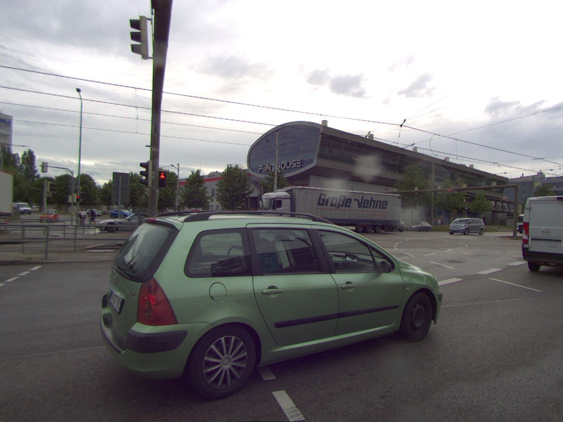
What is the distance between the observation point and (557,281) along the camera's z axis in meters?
8.94

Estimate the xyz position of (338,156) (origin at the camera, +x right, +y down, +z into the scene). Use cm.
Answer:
(1021, -934, 6243)

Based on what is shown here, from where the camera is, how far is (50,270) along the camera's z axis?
8.13 m

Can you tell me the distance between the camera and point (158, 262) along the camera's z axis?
390cm

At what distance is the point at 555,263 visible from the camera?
933 cm

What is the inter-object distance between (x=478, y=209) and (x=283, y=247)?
253ft

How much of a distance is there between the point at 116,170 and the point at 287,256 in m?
44.0

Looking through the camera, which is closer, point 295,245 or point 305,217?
point 295,245

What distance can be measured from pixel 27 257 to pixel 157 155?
17.0 feet

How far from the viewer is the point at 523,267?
10637mm

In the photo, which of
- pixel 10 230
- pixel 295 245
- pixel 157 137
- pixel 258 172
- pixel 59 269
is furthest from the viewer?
pixel 258 172

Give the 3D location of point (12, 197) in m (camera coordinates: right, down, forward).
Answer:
(-19.18, -0.93, 24.13)

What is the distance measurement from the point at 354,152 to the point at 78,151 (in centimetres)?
4661

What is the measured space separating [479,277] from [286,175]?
190 feet

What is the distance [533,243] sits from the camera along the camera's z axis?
10.1 meters

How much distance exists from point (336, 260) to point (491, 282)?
6.52 m

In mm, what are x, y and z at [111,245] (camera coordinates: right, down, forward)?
(-1262, 247, 2529)

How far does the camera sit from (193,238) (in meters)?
2.83

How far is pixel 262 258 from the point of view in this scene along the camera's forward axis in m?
3.45

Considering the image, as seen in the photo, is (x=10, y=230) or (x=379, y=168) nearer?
(x=10, y=230)

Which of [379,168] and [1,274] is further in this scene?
[379,168]

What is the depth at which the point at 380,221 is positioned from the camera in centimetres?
3732

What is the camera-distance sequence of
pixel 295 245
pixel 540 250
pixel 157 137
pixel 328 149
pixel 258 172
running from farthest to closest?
pixel 258 172 > pixel 328 149 > pixel 157 137 > pixel 540 250 > pixel 295 245
